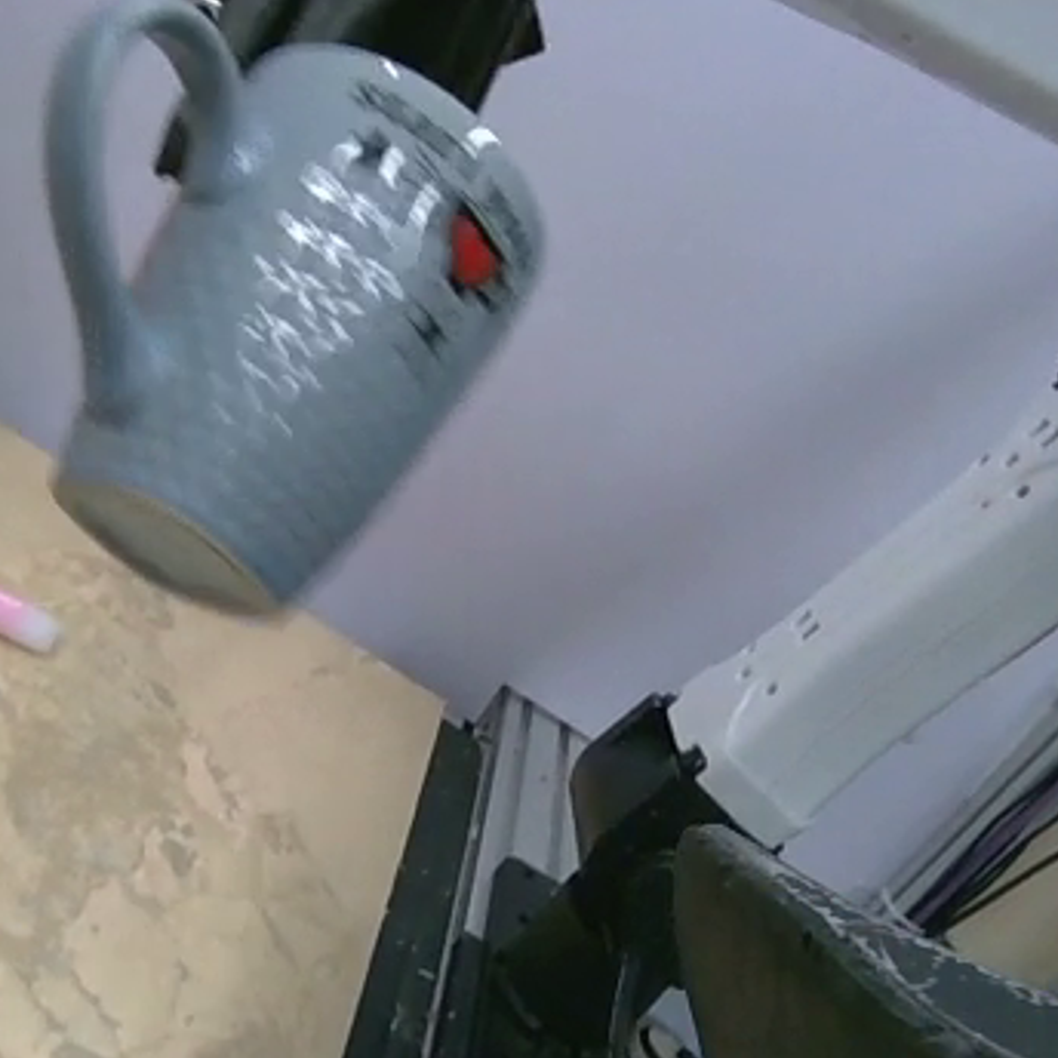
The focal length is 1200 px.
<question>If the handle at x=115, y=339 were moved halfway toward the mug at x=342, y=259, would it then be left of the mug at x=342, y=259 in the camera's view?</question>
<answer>Yes</answer>
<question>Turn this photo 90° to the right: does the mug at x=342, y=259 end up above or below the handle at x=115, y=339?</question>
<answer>Below</answer>
